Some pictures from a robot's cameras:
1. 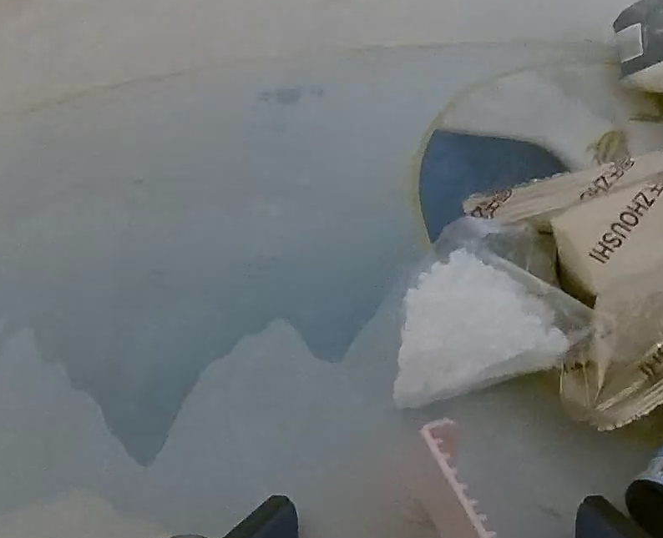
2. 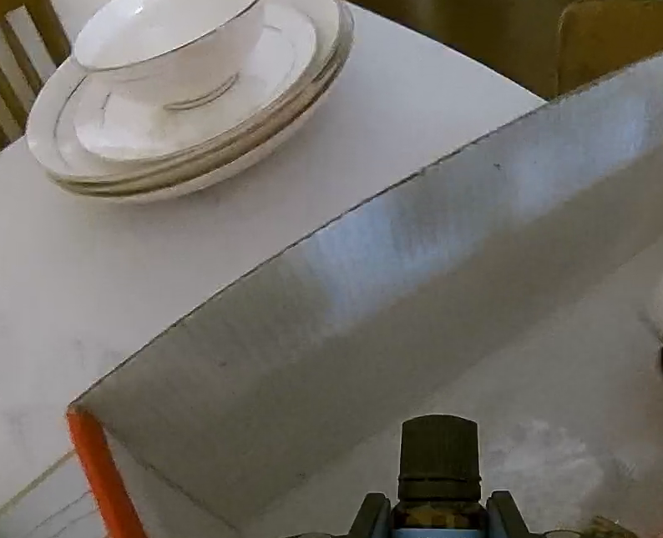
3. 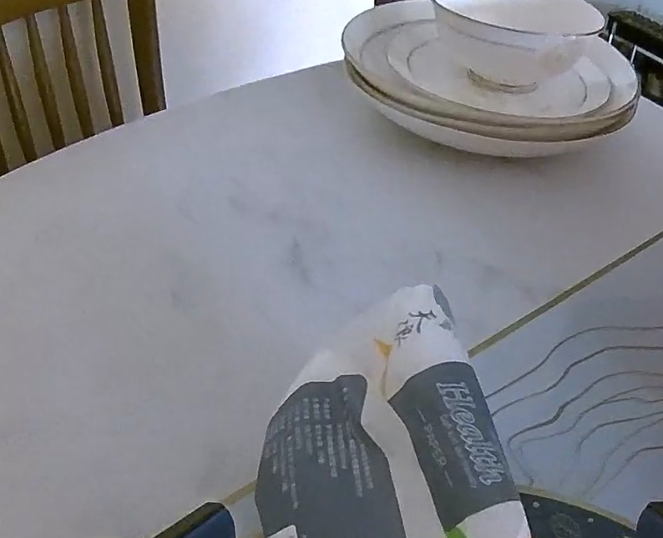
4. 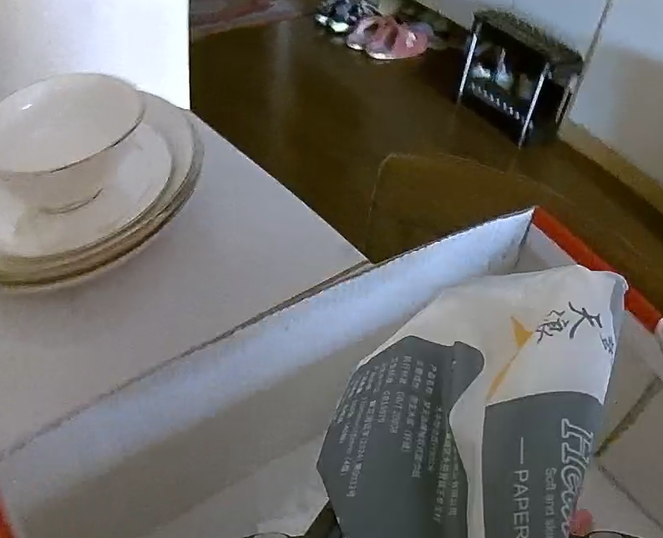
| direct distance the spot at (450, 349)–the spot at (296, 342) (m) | 0.141 |
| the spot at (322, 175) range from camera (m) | 1.753 |
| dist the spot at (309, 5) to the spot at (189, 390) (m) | 2.655 |
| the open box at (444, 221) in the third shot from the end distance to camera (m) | 0.178 |
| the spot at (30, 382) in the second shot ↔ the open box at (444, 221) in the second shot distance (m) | 0.236 |
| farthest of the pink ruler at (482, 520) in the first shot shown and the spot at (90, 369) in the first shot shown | spot at (90, 369) in the first shot shown |
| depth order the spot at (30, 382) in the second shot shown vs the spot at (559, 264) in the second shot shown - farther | spot at (30, 382) in the second shot shown |
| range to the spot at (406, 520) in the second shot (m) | 0.128 |
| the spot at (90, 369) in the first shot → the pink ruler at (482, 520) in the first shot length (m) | 0.136 |
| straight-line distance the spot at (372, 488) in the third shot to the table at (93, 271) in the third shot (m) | 0.220 |
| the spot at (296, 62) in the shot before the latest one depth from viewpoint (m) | 1.223 |
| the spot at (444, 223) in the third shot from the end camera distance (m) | 0.179 |
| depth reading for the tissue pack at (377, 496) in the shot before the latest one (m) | 0.174 |
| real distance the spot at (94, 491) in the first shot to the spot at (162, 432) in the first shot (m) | 0.028 |
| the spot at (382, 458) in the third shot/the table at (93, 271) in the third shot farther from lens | table at (93, 271) in the third shot |
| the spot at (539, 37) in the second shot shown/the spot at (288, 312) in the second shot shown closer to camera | spot at (288, 312) in the second shot shown |
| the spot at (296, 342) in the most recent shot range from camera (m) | 0.262 |
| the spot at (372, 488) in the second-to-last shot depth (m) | 0.177 |
